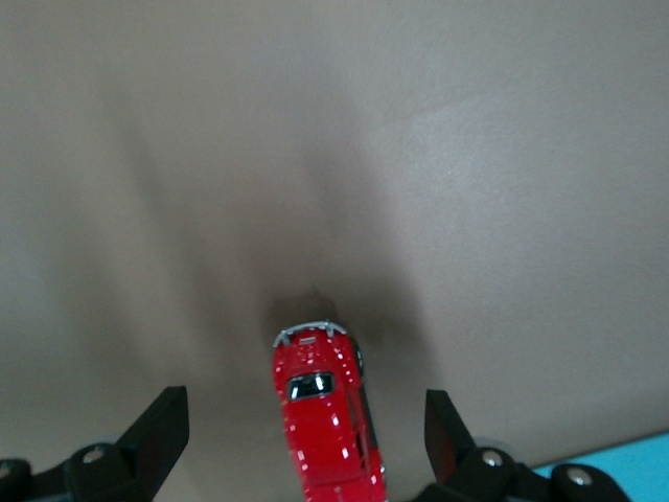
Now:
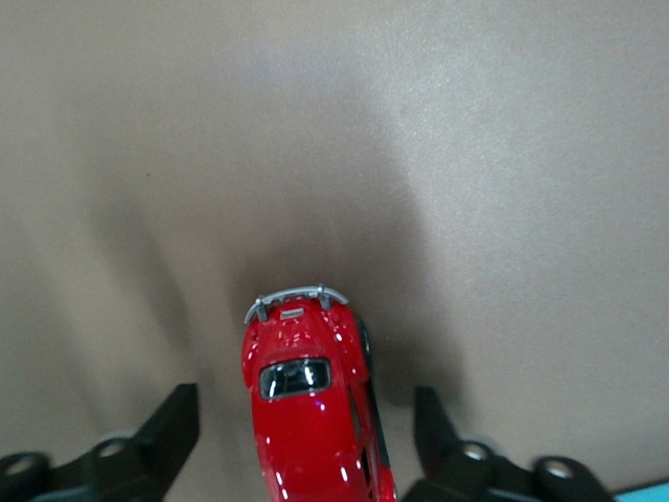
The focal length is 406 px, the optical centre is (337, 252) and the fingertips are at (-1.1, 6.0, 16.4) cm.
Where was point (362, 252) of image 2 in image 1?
[359, 296]
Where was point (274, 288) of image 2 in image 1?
[293, 318]
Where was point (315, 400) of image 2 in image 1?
[324, 401]
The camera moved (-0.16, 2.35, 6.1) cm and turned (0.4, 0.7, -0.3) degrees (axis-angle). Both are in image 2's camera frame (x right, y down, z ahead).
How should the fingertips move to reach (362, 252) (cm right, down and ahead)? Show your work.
In image 1: (359, 296)
Lens distortion: small
Without the rotation = (359, 296) rotated by (-0.4, -0.7, 0.3) degrees = (354, 299)
Parallax in y = 299 − 252 = 47 px
Pixels from centre = 299 − 252 = 47 px
Depth = (focal length × move down − pixels from centre × move ahead) ÷ parallax = (406 × 2.35 − 47 × 6.1) ÷ 47 = (954.1 − 286.7) ÷ 47 = 667.4 ÷ 47 = 14.2 cm
Right of the camera = (x − centre x) × depth ÷ focal length = (362 − 337) × 14.2 ÷ 406 = 0.9 cm
Down from the camera = (y − centre y) × depth ÷ focal length = (252 − 252) × 14.2 ÷ 406 = 0.0 cm
From the fingertips = (right, down, depth) − fingertips = (0.9, 0.0, 14.2) − (-1.1, 6.0, 16.4) = (2.0, -6.0, -2.2) cm
Is that point where the fingertips would close? no
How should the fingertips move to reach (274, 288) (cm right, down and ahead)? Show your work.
In image 1: (293, 318)
Lens distortion: small
Without the rotation = (293, 318) rotated by (-0.4, -0.7, 0.3) degrees = (288, 321)
Parallax in y = 321 − 288 = 33 px
Pixels from centre = 321 − 252 = 69 px
Depth = (focal length × move down − pixels from centre × move ahead) ÷ parallax = (406 × 2.35 − 69 × 6.1) ÷ 33 = (954.1 − 420.9) ÷ 33 = 533.2 ÷ 33 = 16.2 cm
Right of the camera = (x − centre x) × depth ÷ focal length = (274 − 337) × 16.2 ÷ 406 = -2.5 cm
Down from the camera = (y − centre y) × depth ÷ focal length = (288 − 252) × 16.2 ÷ 406 = 1.4 cm
From the fingertips = (right, down, depth) − fingertips = (-2.5, 1.4, 16.2) − (-1.1, 6.0, 16.4) = (-1.4, -4.6, -0.2) cm
Is that point where the fingertips would close? no
